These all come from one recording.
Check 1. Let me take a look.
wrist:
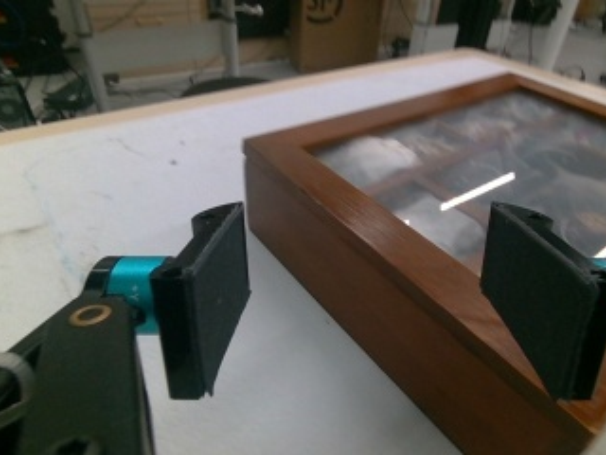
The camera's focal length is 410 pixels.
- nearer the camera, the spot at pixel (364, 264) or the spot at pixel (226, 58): spot at pixel (364, 264)
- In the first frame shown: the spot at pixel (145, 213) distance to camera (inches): 10.6
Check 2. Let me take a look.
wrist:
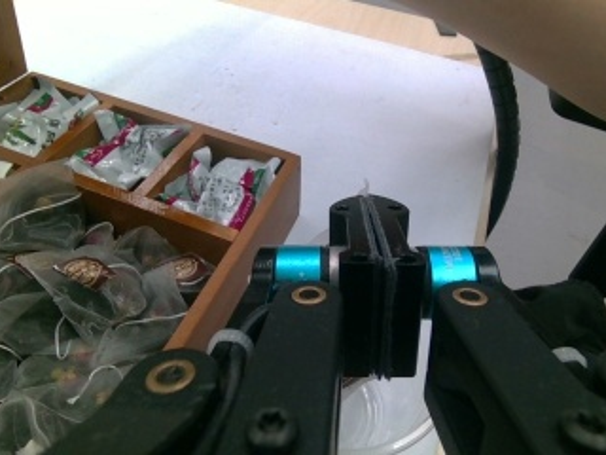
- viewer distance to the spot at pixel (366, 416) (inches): 7.7
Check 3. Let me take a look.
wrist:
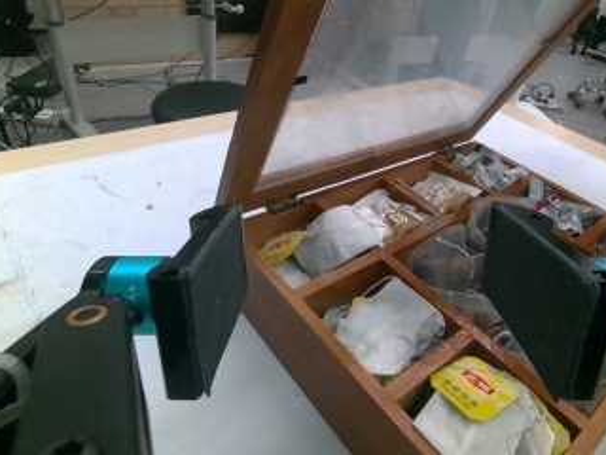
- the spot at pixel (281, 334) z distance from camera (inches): 8.4
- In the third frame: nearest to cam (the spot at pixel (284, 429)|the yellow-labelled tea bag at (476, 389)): yellow-labelled tea bag at (476, 389)
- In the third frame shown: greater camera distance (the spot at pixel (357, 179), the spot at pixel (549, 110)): spot at pixel (549, 110)
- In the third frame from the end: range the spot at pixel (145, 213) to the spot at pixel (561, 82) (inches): 21.5
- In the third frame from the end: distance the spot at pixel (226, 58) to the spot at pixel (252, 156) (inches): 73.6
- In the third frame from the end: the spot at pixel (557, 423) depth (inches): 4.3
